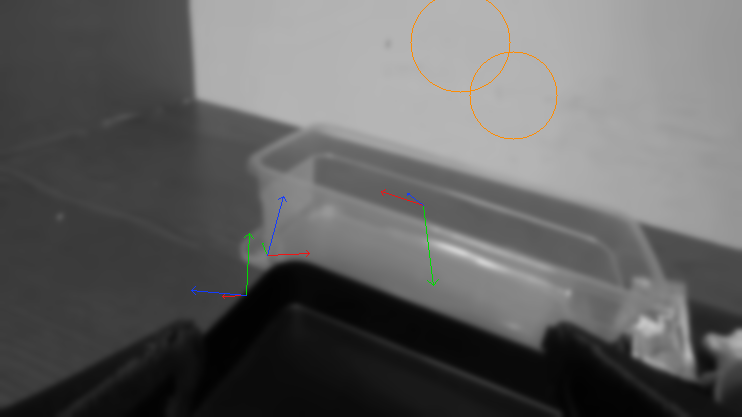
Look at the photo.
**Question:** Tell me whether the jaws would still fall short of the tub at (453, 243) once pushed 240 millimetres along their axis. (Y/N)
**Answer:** N

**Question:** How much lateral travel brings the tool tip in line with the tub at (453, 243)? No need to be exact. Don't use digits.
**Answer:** fifty-five millimetres to the right

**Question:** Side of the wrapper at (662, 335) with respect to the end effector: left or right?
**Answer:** right

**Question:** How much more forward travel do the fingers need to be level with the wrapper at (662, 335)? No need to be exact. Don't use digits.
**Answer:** one hundred eighty millimetres

